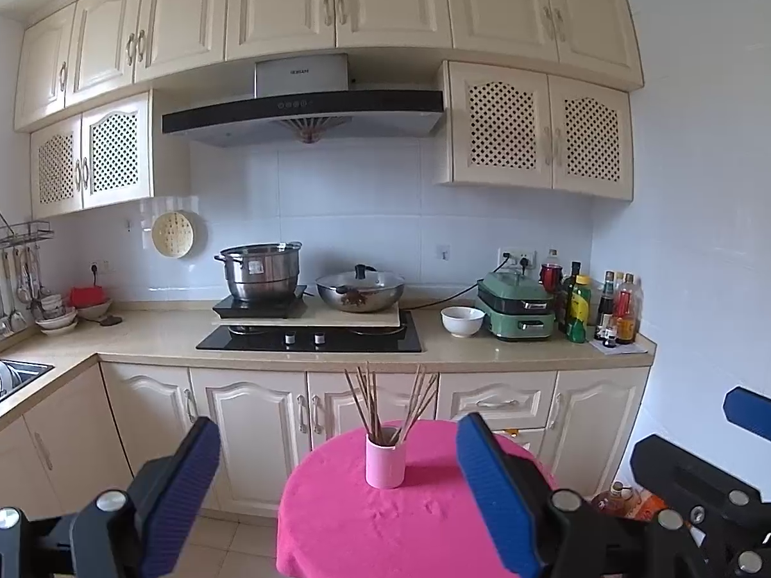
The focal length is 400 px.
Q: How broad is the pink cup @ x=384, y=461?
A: approximately 0.077 m
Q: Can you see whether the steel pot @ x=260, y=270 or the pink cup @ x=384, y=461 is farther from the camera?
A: the steel pot
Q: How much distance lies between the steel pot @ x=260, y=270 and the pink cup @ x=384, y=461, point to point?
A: approximately 0.802 m
